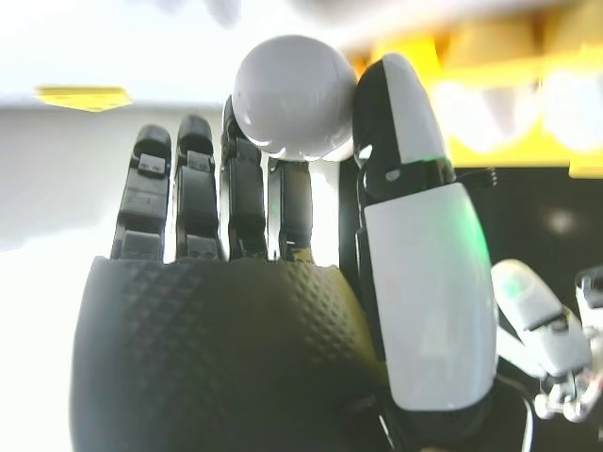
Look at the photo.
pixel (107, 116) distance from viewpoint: 281 millimetres
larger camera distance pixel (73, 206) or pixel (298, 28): pixel (73, 206)
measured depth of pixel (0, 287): 258 millimetres
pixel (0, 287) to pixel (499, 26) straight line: 401 millimetres
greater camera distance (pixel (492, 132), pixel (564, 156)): pixel (564, 156)
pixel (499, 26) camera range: 109 millimetres
